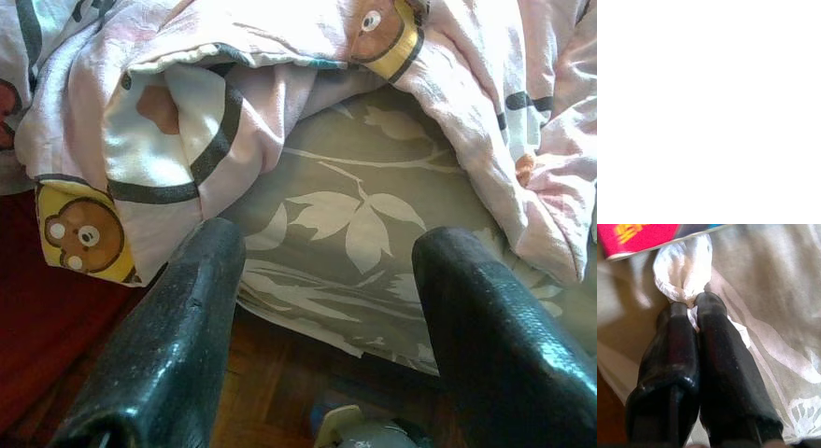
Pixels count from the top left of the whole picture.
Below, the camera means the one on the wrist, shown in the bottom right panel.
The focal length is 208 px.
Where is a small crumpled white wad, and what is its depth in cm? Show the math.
Location: (682, 268)
Opposite edges: (654, 280), (707, 283)
Apparent size = √((707 - 654)² + (283 - 280)²) = 53 px
Real size ≈ 2.4 cm
Depth = focal length × real size / apparent size = 208 × 2.4 / 53 = 9.4 cm
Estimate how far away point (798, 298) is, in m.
0.101
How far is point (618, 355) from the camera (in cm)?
9.6
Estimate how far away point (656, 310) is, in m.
0.093
